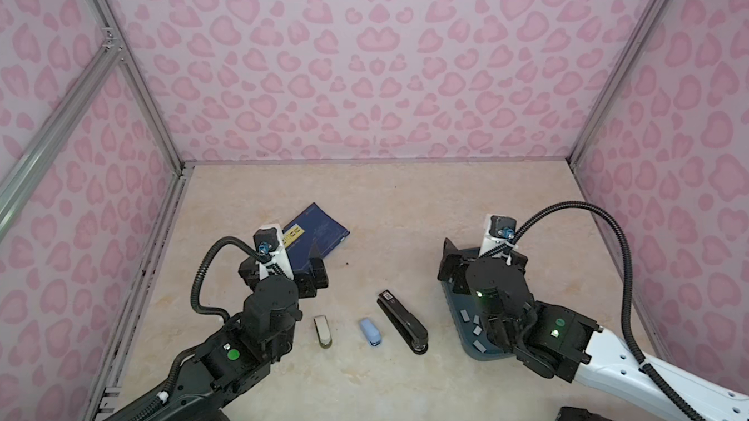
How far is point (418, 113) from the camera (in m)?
1.14
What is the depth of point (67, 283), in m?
0.82
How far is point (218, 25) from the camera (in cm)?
95.2
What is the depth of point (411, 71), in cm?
104.9
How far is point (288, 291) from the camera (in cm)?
55.6
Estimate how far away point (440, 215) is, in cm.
110.8
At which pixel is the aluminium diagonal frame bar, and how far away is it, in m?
(26, 175), 0.673 m
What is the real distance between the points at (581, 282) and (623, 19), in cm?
60.8
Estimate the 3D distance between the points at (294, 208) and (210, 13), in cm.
51.0
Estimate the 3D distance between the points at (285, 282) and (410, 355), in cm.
43.0
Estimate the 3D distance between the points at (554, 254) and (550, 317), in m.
0.55
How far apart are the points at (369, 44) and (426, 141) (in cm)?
34.4
